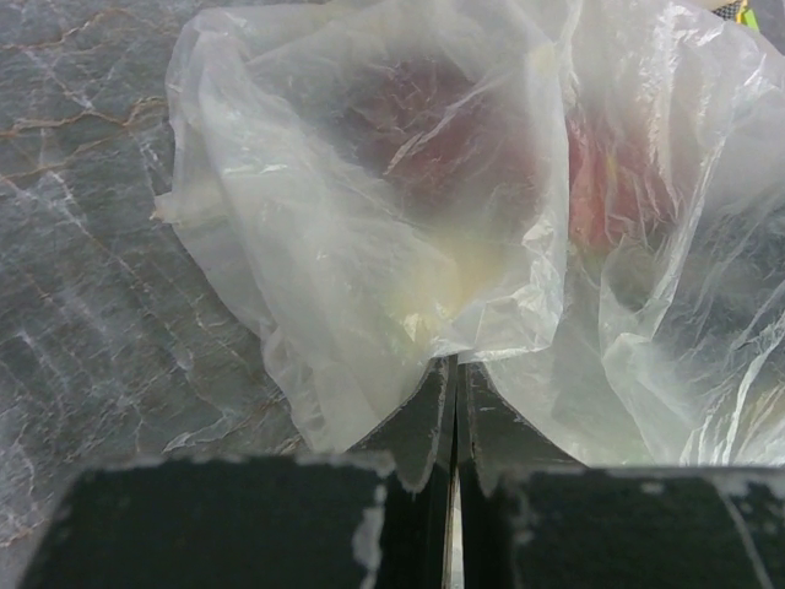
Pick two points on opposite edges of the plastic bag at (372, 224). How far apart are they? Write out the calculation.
Actual size ≈ 13.0 cm
Edge pixels: (175, 227), (566, 223)
Size in the image = √((566 - 175)² + (227 - 223)²) = 391 px
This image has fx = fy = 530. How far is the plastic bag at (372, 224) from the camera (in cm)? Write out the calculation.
Depth = focal length × actual size / size in the image = 530 × 13.0 / 391 = 17.6 cm
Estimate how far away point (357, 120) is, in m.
0.193
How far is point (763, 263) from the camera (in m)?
0.228
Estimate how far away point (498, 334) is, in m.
0.187
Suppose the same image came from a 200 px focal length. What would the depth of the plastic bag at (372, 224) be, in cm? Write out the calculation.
Depth = focal length × actual size / size in the image = 200 × 13.0 / 391 = 6.6 cm
